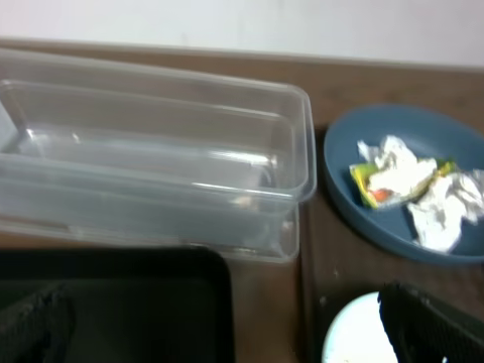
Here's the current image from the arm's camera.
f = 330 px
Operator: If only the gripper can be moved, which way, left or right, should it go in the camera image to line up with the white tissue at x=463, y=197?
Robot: right
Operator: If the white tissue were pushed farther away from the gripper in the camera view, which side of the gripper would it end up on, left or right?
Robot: right
